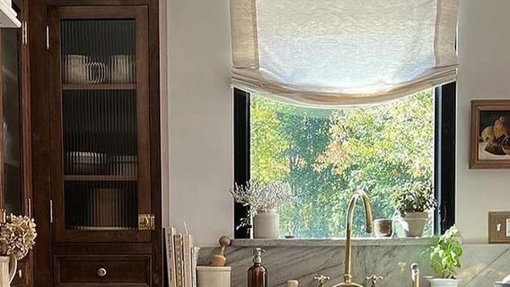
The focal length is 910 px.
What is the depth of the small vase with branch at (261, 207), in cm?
383.2
